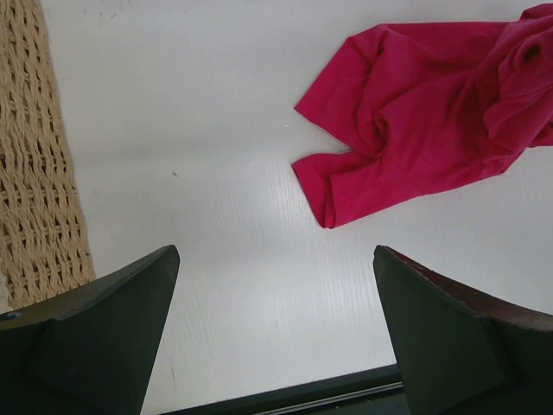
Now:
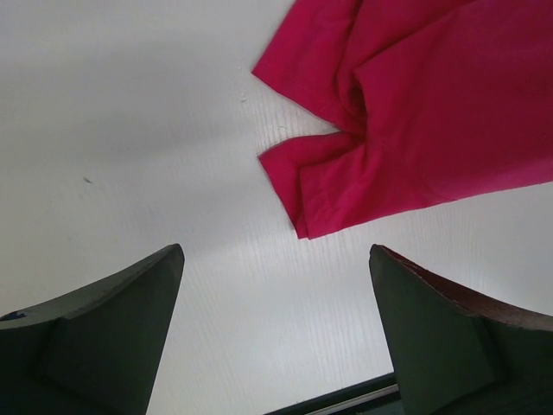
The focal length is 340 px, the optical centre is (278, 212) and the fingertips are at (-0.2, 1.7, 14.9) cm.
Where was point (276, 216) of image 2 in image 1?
[304, 210]
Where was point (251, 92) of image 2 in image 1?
[292, 121]
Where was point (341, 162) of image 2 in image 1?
[363, 173]
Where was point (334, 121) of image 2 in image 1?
[350, 144]
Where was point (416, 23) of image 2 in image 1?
[413, 82]
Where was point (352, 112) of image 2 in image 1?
[363, 138]
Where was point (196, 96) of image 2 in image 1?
[254, 122]
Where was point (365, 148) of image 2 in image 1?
[380, 164]
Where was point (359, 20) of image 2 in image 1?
[371, 78]
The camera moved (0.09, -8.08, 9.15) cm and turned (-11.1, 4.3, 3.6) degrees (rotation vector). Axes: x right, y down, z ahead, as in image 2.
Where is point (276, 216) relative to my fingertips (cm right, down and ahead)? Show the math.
Match in image 1: (304, 210)
Lens distortion: small
Without the rotation = (304, 210) rotated by (11.1, -4.3, -3.6) degrees = (276, 142)
Parallax in y = 142 - 216 = -74 px
Pixels from centre = 142 - 212 = -70 px
Depth = (focal length * move down - pixels from centre * move ahead) / parallax = (340 * (-8.08) - (-70) * 9.15) / (-74) = (-2747.2 - (-640.5)) / (-74) = -2106.7 / (-74) = 28.5 cm
Right of the camera = (x - centre x) * depth / focal length = (276 - 278) * 28.5 / 340 = -0.2 cm
Down from the camera = (y - centre y) * depth / focal length = (216 - 212) * 28.5 / 340 = 0.3 cm
Offset = (right, down, depth) - fingertips = (-0.2, 0.3, 28.5) - (-0.2, 1.7, 14.9) = (0.0, -1.4, 13.6) cm
If I closed now, would that point be between the fingertips? no
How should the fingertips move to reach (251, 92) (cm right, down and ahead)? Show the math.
Match in image 1: (292, 121)
Lens distortion: small
Without the rotation = (292, 121) rotated by (11.1, -4.3, -3.6) degrees = (258, 46)
Parallax in y = 46 - 92 = -46 px
Pixels from centre = 46 - 212 = -166 px
Depth = (focal length * move down - pixels from centre * move ahead) / parallax = (340 * (-8.08) - (-166) * 9.15) / (-46) = (-2747.2 - (-1518.9)) / (-46) = -1228.3 / (-46) = 26.7 cm
Right of the camera = (x - centre x) * depth / focal length = (251 - 278) * 26.7 / 340 = -2.1 cm
Down from the camera = (y - centre y) * depth / focal length = (92 - 212) * 26.7 / 340 = -9.4 cm
Offset = (right, down, depth) - fingertips = (-2.1, -9.4, 26.7) - (-0.2, 1.7, 14.9) = (-1.9, -11.1, 11.8) cm
If I closed now, would that point be between the fingertips? no
